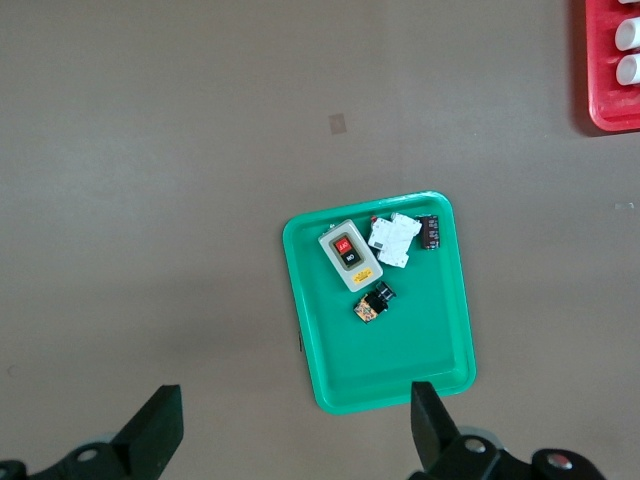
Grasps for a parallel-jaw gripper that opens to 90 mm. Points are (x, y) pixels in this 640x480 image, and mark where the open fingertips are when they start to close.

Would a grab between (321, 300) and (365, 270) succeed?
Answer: No

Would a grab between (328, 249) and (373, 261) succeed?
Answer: No

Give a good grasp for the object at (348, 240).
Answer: [[328, 266], [371, 240]]

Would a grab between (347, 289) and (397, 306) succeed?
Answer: No

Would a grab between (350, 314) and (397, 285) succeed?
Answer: Yes

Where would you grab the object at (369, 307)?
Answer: [[359, 320], [388, 279]]

